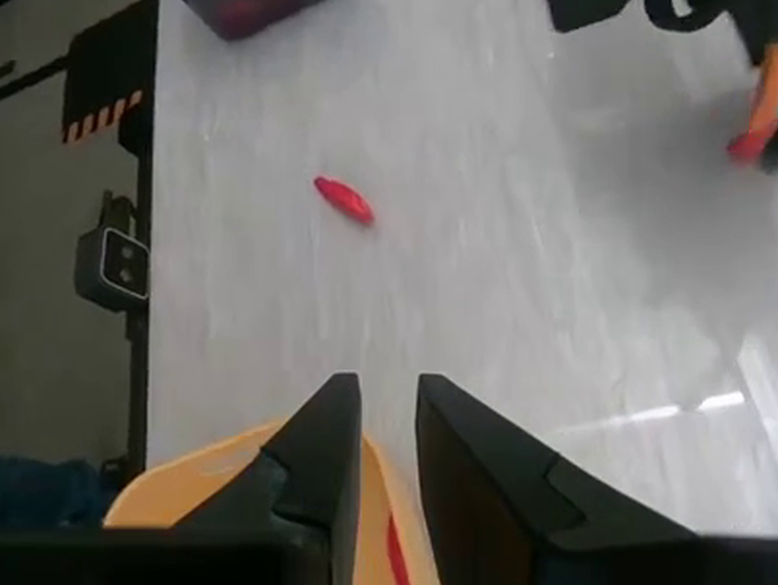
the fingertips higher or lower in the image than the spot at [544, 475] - higher
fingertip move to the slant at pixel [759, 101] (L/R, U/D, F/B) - 197 mm to the right, 35 mm up, 220 mm forward
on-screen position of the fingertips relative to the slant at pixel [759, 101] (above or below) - below
